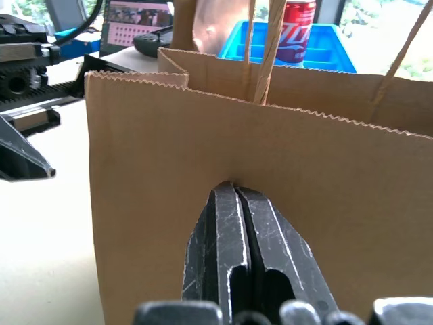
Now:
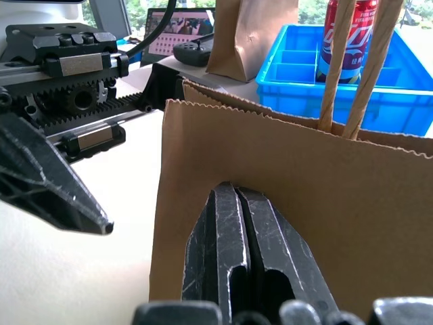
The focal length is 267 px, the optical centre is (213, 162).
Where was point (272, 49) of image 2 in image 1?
[228, 42]
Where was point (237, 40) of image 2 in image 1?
[195, 34]
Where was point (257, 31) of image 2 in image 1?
[214, 25]
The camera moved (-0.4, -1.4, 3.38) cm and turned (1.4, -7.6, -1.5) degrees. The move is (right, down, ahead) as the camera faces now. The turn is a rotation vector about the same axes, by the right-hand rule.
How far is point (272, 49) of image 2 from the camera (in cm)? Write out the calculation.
Same point in image 1: (228, 42)
Lens distortion: small
Without the rotation = (228, 42) rotated by (-1.4, 7.6, 1.5) degrees = (267, 49)
Shift in x = 267 - 272 = -5 px, too small to triangulate
Estimated depth ≈ 43.0 cm
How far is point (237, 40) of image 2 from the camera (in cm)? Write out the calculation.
Same point in image 1: (195, 34)
Lens distortion: small
Without the rotation = (195, 34) rotated by (-1.4, 7.6, 1.5) degrees = (234, 42)
Shift in x = 234 - 237 = -3 px, too small to triangulate
Estimated depth ≈ 49.1 cm
